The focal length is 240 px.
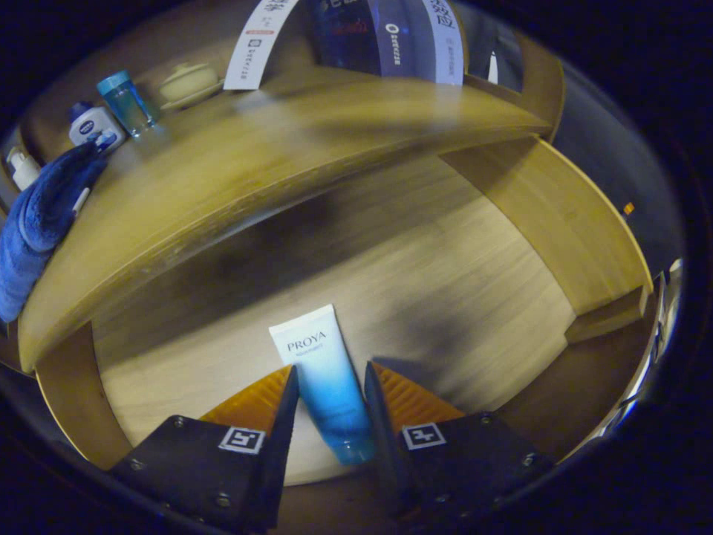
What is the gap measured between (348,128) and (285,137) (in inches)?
1.15

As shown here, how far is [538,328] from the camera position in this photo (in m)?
0.157

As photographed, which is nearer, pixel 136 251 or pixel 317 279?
pixel 136 251

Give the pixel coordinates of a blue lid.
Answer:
(82,108)

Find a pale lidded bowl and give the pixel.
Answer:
[189,82]

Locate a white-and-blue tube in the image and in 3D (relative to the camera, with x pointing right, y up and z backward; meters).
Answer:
[322,371], at (-0.021, -0.078, -0.144)

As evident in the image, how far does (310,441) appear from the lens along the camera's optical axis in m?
0.127

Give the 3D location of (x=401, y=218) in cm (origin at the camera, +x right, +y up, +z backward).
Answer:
(3.9, 4.8, -20.6)

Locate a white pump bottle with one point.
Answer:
[23, 168]

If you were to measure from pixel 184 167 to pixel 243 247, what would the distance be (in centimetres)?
11.4

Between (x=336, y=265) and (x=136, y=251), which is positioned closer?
(x=136, y=251)

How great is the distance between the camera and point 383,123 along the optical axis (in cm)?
9.7

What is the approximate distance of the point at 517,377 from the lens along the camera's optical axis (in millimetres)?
142

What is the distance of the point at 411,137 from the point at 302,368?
163 mm

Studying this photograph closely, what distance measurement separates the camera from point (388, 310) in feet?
0.556

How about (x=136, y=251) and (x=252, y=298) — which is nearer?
(x=136, y=251)

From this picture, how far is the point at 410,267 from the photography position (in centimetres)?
18.4

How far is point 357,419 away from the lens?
0.418 feet

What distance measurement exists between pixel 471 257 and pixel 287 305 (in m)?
0.153

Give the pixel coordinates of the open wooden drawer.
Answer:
[556, 215]

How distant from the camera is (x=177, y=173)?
9.0 centimetres

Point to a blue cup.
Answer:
(124, 100)

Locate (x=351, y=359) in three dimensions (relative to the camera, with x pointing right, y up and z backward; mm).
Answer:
(-2, -72, -156)
